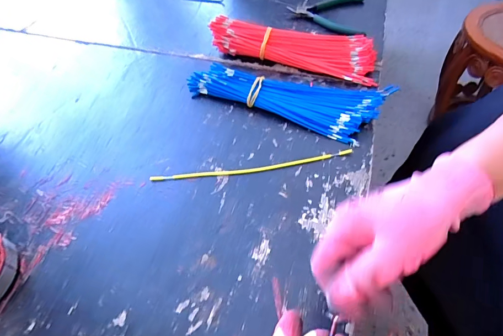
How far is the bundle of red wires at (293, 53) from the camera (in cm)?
53.0
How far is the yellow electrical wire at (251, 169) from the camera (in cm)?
39.7
